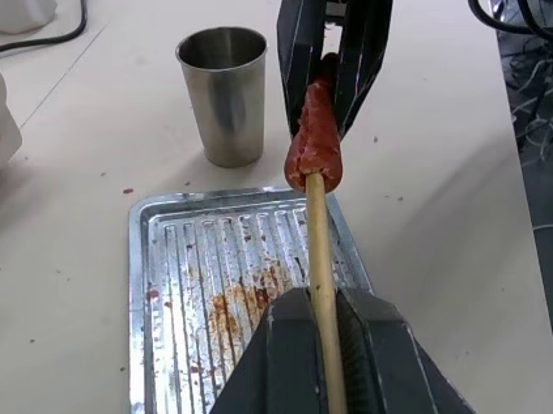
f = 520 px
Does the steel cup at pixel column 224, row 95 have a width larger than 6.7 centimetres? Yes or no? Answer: no
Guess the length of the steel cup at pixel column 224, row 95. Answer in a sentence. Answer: The real-world length of the steel cup at pixel column 224, row 95 comes to approximately 9.6 centimetres.
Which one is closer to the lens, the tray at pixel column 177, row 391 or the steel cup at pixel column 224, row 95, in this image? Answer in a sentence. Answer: Comparing the tray at pixel column 177, row 391 with the steel cup at pixel column 224, row 95, the nearer to the camera is the tray.
